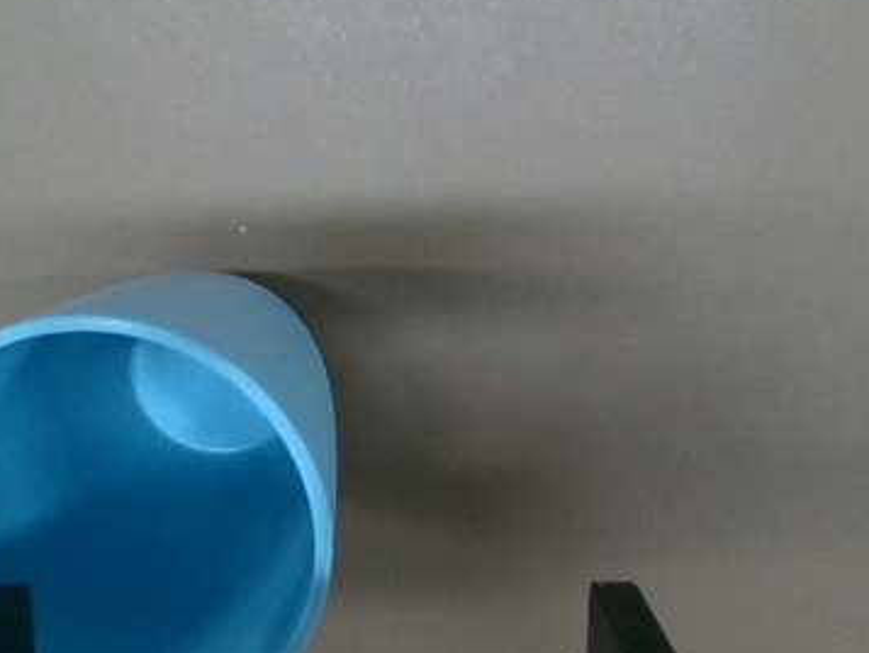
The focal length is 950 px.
**Question:** What planar nudge makes the fingers point straight at the blue cup?
**Answer:** left: 0.057 metres, then up: 0.000 metres

**Question:** How far ahead of the fingertips is the blue cup, measured along the gripper's pointing direction?
**Answer:** 0.085 metres

